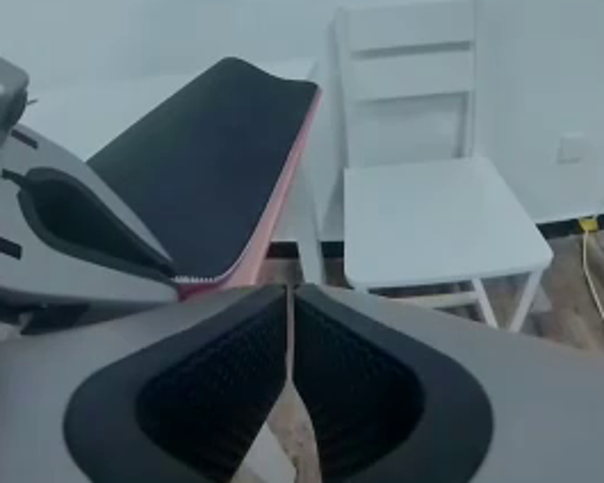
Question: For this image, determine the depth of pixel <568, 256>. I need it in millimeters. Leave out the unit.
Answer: 1015

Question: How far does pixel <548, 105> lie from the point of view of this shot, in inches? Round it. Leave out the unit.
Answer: 30

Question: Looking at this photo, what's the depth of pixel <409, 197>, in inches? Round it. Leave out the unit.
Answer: 30

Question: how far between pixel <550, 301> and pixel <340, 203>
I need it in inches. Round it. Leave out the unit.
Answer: 27

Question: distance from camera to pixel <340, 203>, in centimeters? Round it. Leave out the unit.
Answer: 106

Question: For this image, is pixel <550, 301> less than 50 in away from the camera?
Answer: yes

